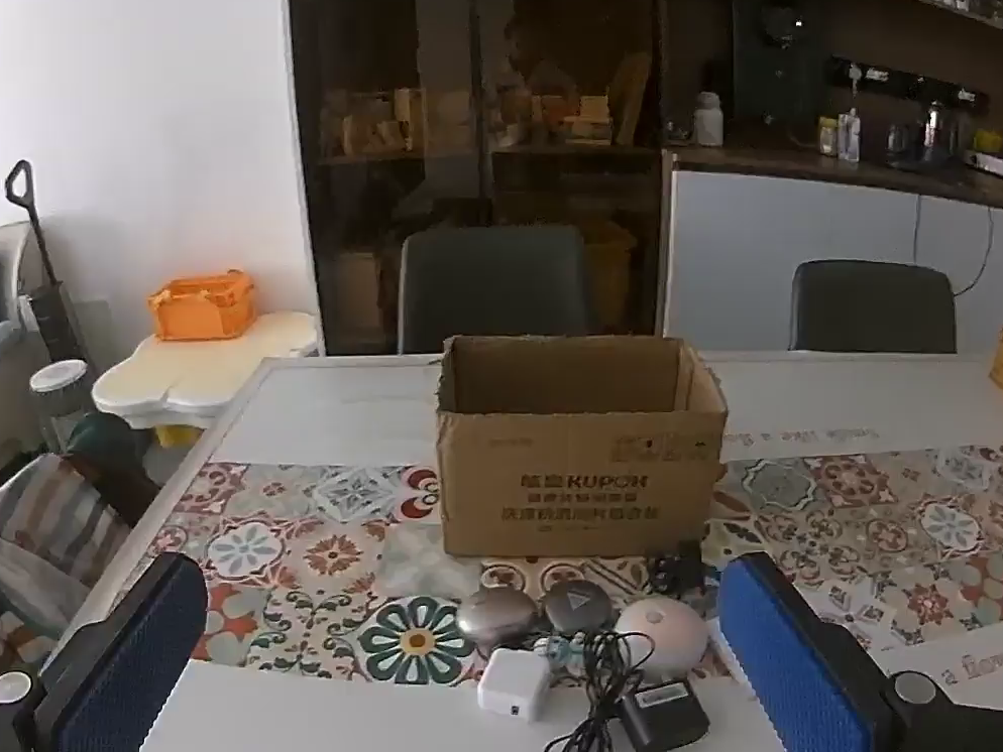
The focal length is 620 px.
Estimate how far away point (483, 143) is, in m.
1.37
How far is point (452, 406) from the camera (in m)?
0.58
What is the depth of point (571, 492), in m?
0.49
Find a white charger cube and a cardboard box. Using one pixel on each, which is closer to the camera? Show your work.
White charger cube: pixel (517, 675), depth ≈ 39.3 cm
Cardboard box: pixel (567, 444), depth ≈ 46.9 cm
Depths: 39.3 < 46.9
Answer: white charger cube
